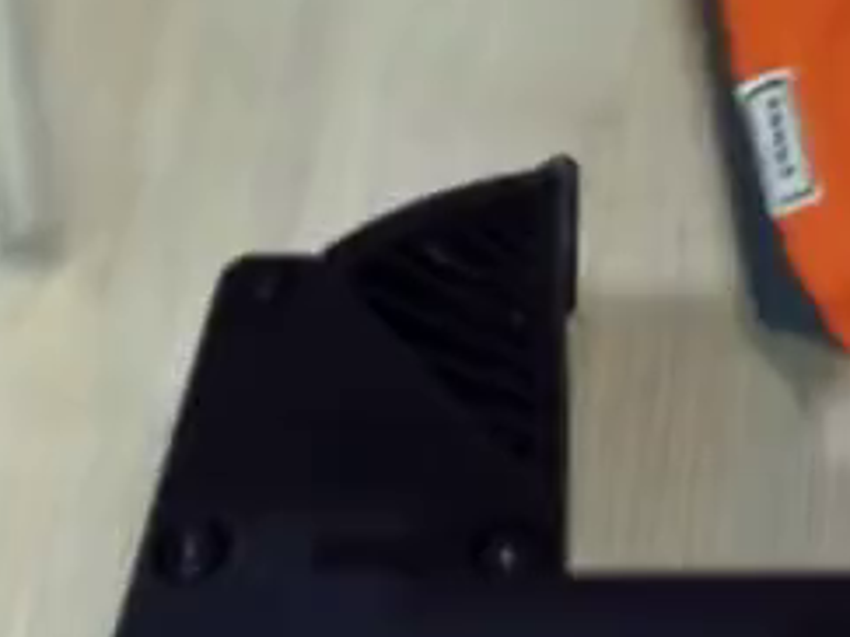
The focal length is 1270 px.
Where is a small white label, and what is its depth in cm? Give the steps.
Pixel: (767, 92)
Edge pixels: (762, 74), (795, 207)
Size in pixels = √((795 − 762)² + (207 − 74)²) = 137 px
Real size ≈ 3.7 cm
Distance from the camera = focal length × real size / size in pixels = 1270 × 3.7 / 137 = 34.3 cm
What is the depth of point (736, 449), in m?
0.38
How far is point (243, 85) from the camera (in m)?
0.40
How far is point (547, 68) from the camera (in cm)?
39.9
